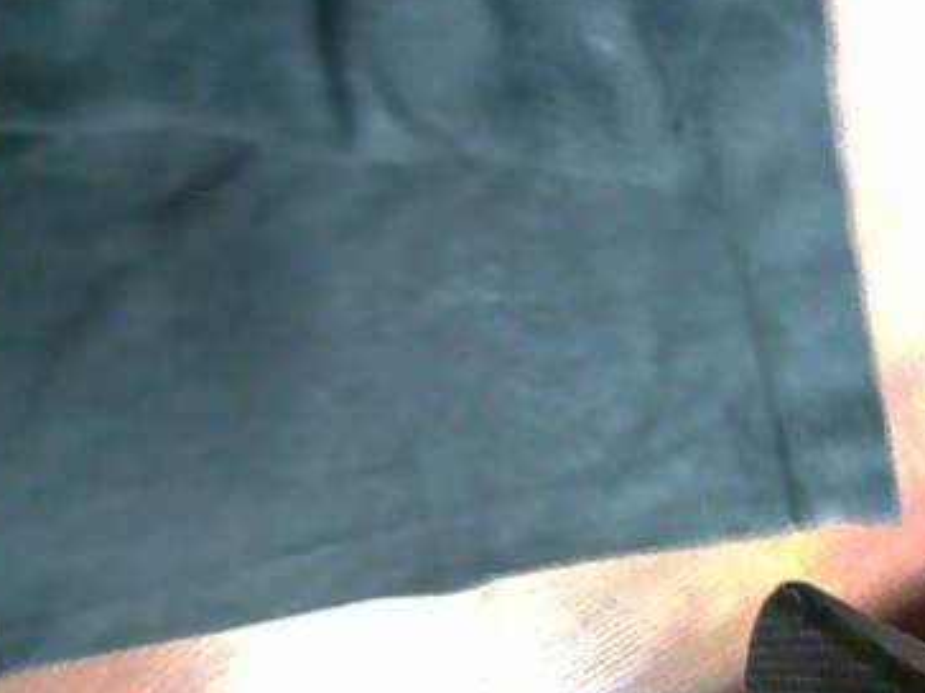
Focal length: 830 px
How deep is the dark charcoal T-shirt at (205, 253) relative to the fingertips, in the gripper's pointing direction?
Only counting the approach direction, the dark charcoal T-shirt at (205, 253) is forward of the fingertip plane by 0.129 meters.
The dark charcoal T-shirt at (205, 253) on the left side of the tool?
Yes.
